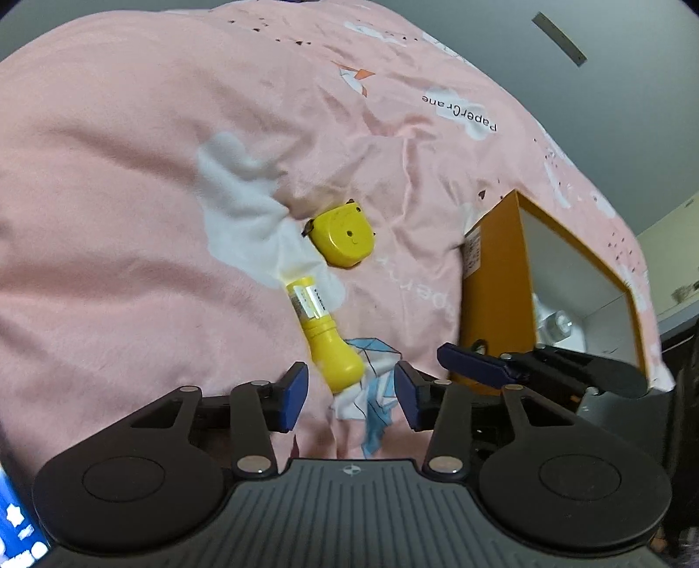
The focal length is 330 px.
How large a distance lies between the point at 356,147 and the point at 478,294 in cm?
19.3

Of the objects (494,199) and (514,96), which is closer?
(494,199)

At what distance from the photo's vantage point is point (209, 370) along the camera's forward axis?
10.9 centimetres

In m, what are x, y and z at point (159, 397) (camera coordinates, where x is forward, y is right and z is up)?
(0.084, -0.059, -0.033)

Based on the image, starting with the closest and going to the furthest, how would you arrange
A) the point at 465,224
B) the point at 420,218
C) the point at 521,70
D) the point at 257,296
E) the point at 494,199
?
the point at 257,296 → the point at 420,218 → the point at 465,224 → the point at 494,199 → the point at 521,70

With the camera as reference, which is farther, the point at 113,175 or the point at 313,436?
the point at 313,436

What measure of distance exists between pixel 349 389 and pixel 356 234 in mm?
128

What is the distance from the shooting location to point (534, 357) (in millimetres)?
184

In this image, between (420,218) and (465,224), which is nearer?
(420,218)

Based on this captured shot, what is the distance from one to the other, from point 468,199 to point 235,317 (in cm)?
35.4

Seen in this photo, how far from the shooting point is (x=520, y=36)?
132.5 centimetres

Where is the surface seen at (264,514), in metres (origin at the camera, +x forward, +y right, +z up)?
(0.046, -0.015, -0.039)

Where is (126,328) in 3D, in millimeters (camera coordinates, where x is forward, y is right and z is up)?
(87, -73, -12)

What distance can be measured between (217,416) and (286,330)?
0.091 meters

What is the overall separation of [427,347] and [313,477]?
247mm

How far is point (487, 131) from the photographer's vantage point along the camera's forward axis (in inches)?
22.86

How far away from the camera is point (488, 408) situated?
0.087 meters

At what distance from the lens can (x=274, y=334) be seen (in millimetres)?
162

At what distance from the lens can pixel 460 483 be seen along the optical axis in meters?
0.055

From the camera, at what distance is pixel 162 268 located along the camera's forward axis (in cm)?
10.9

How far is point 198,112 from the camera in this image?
141 millimetres

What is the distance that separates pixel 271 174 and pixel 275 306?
3.88 inches

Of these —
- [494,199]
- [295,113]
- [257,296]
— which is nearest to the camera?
[257,296]
